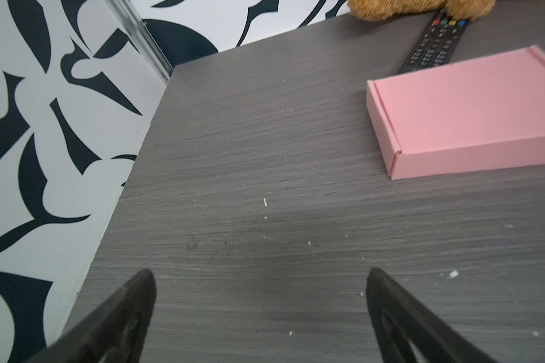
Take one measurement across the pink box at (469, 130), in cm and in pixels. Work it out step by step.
Real size ≈ 11.1 cm
Edges: (463, 61), (473, 170)
Size in pixels = √((473 - 463)² + (170 - 61)²) = 109 px
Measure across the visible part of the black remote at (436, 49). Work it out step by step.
Real size ≈ 5.1 cm
Edges: (419, 38), (450, 58)
Size in pixels = √((450 - 419)² + (58 - 38)²) = 37 px
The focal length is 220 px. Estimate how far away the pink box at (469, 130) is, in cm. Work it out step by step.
Depth = focal length × real size / size in pixels = 220 × 11.1 / 109 = 22.4 cm
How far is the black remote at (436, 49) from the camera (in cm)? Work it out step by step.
Depth = focal length × real size / size in pixels = 220 × 5.1 / 37 = 30.3 cm
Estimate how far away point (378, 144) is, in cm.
26.2
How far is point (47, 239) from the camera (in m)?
0.318
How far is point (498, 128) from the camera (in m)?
0.190
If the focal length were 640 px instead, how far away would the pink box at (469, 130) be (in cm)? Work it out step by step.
Depth = focal length × real size / size in pixels = 640 × 11.1 / 109 = 65.2 cm
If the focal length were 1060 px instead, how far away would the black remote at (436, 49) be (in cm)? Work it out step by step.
Depth = focal length × real size / size in pixels = 1060 × 5.1 / 37 = 146.1 cm
